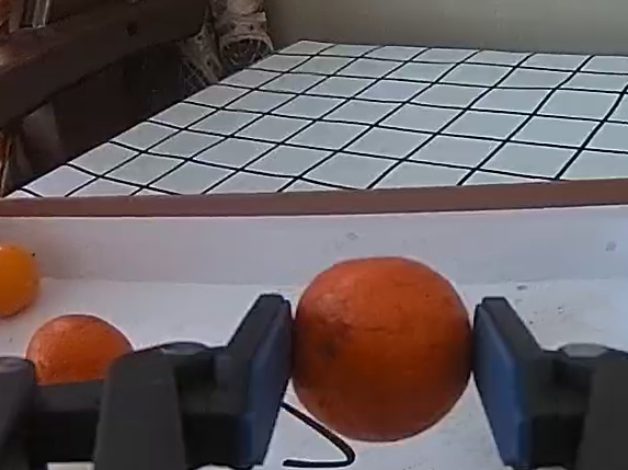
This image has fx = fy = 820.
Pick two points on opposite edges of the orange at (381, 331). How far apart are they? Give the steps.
Real size: about 3.2 cm
Opposite edges: (381, 258), (381, 440)
Size in the image = 440 - 258 = 182 px
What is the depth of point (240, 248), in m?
0.354
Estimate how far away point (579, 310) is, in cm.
30.8
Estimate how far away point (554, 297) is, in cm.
31.8
